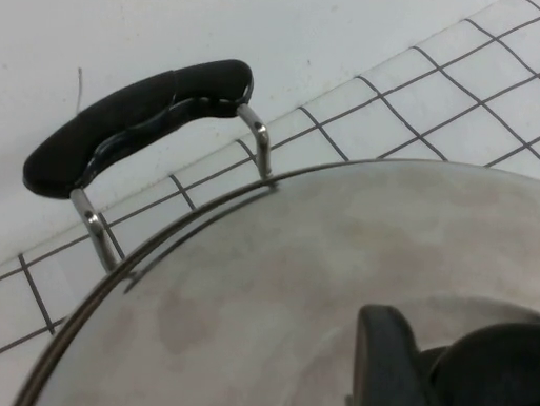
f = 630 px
Between the spot at pixel (539, 397) and the spot at pixel (67, 242), the one more in the foreground is the spot at pixel (539, 397).
The range from the camera to the spot at pixel (332, 155) is 17.0 in.
The distance from the camera to the spot at pixel (463, 87) is 18.2 in.
Between the spot at pixel (500, 392) and the spot at pixel (520, 156), the object deeper in the scene is the spot at pixel (520, 156).
